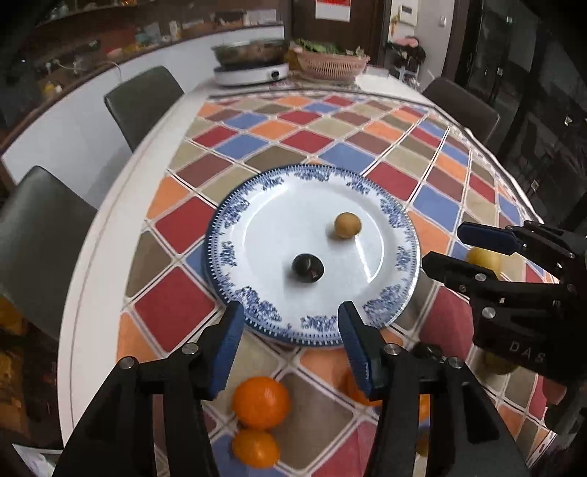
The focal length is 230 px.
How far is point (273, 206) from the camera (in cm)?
25.1
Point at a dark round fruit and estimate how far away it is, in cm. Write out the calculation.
Position in the image: (307, 268)
Opposite edges: (296, 256), (318, 279)
Apparent size = sqrt((318 - 296)^2 + (279 - 256)^2) = 32 px
True size: about 2.7 cm
Distance = focal length * true size / apparent size = 230 * 2.7 / 32 = 19.4 cm
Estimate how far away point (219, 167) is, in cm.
30.3
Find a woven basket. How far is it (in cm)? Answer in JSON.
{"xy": [330, 62], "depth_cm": 47.3}
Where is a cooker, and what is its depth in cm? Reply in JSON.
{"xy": [252, 76], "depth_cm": 50.5}
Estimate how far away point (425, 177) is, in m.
0.297
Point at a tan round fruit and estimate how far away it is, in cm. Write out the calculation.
Position in the image: (347, 226)
Opposite edges: (347, 212), (347, 239)
Apparent size = 239 - 212 = 27 px
True size: about 2.6 cm
Distance = focal length * true size / apparent size = 230 * 2.6 / 27 = 22.1 cm
